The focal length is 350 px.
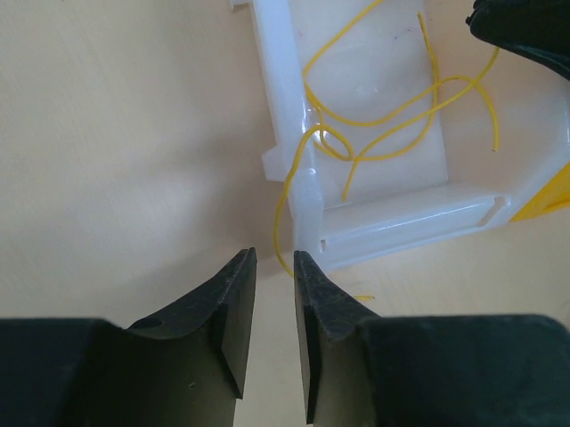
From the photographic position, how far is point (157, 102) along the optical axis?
0.582 ft

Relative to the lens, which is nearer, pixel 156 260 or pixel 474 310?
pixel 156 260

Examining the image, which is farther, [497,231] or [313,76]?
[497,231]

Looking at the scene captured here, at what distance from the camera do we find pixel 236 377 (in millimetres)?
108

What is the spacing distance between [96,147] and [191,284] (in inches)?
3.36

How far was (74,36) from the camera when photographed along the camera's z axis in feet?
0.55

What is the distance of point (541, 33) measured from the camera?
105 mm

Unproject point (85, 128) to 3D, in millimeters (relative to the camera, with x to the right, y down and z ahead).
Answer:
(-101, -45, 172)

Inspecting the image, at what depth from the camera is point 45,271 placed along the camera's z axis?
6.89 inches

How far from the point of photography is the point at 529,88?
153mm

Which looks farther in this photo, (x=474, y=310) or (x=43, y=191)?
(x=474, y=310)

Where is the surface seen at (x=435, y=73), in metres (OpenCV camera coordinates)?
(0.087, -0.085, 0.202)

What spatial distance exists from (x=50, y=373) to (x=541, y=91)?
0.615ft

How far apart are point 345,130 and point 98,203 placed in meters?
0.14

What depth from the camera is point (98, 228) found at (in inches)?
7.00

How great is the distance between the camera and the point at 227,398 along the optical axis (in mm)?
93

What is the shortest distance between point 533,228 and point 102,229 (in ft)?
0.87
